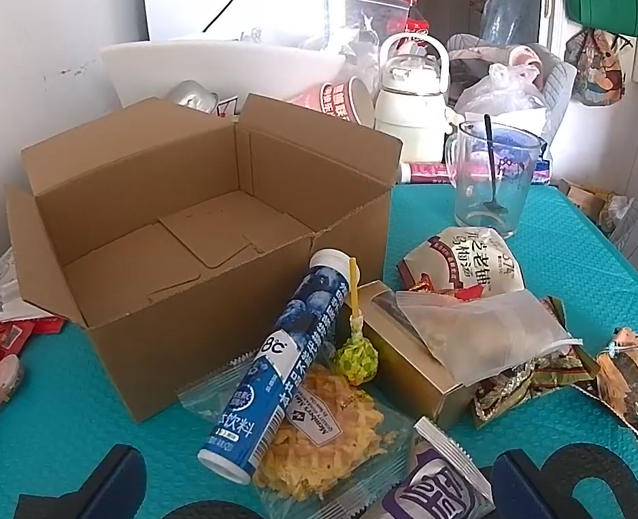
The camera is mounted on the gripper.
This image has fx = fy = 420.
Who's farther from the camera here, the blue tube at <279, 359> or the cardboard box at <194, 250>?
the cardboard box

Determine whether the teal mat at <45, 414> is positioned farther from the camera than point <6, 174>. (yes/no)
no

Now find how far the gold carton at <412, 366> is from the green lollipop at <356, 361>.
around 33 mm

What's the depth of the green lollipop at <356, 361> in this frame?
around 233 mm

How far do you reckon the blue tube at <279, 359> is from the teal mat at <45, 414>?
around 191 mm

What's the depth of point <305, 191> in this frame?
around 400 mm

Who's farther from the camera here, point <9, 340> or the gold carton at <412, 366>?
point <9, 340>

Tell me the distance from the viewpoint to point <326, 396>.
around 224 mm

